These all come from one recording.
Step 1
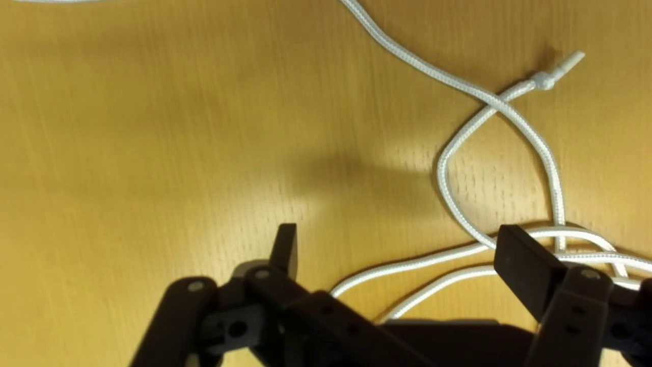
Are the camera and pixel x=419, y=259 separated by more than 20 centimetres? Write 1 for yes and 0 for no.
1

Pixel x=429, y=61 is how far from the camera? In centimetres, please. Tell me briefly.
I'd estimate 22 centimetres.

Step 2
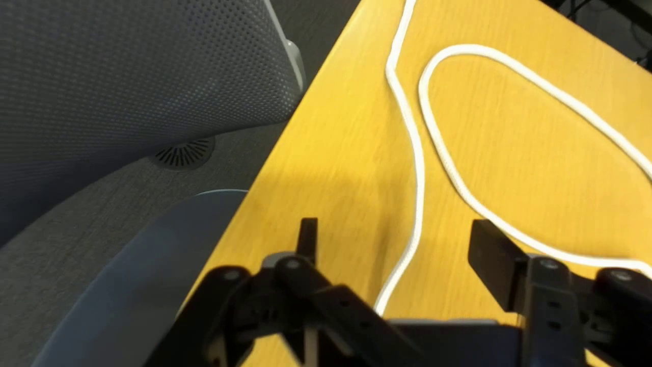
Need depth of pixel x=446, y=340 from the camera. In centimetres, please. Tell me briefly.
Roughly 9 centimetres from the viewpoint.

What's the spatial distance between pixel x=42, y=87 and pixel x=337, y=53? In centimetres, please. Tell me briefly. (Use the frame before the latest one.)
About 18 centimetres.

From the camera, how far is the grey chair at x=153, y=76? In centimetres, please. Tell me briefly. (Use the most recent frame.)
Close to 18 centimetres.

